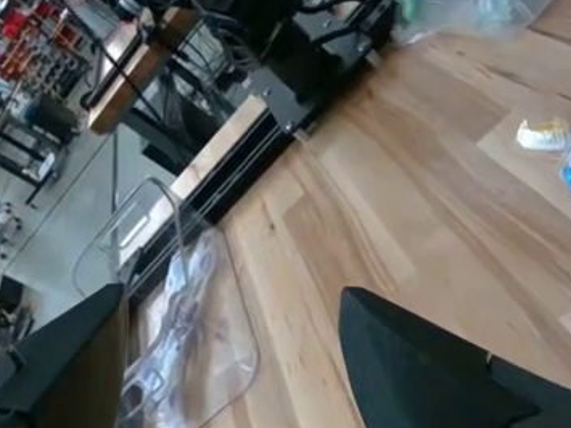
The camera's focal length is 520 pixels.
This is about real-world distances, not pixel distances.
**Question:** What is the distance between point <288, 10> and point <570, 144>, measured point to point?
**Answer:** 29.3 centimeters.

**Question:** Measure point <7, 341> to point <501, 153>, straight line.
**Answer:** 421.0 centimeters.

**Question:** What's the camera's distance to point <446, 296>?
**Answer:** 36.2 centimeters.

